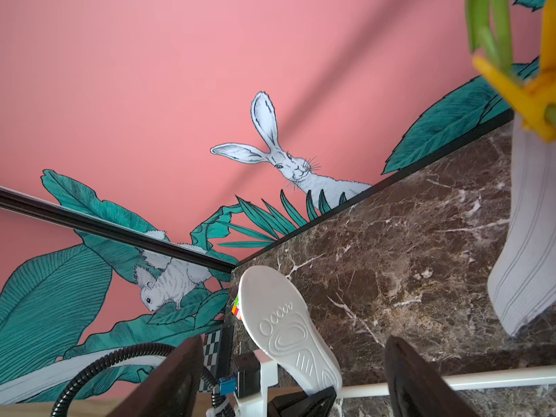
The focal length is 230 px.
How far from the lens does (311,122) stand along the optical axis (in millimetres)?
401

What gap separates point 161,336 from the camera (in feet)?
2.302

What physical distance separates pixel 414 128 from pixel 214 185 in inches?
16.54

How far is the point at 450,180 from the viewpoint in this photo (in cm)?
35.1

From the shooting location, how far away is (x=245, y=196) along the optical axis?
0.576 metres

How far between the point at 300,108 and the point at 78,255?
2.293ft

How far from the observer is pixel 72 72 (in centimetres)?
37.7

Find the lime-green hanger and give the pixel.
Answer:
(487,32)

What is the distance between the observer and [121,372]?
61.9cm

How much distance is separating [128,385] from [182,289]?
10.11 inches

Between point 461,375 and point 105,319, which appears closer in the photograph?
point 461,375

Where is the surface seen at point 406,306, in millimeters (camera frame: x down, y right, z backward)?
(137, 194, -337)

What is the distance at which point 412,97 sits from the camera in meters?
0.348

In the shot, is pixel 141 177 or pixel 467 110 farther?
pixel 141 177

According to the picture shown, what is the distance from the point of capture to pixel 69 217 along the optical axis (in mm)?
671

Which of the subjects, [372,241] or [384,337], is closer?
[384,337]

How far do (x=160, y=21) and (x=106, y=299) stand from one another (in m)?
0.657

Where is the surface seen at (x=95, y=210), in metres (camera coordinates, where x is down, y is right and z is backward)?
(0.006, -0.500, -0.672)
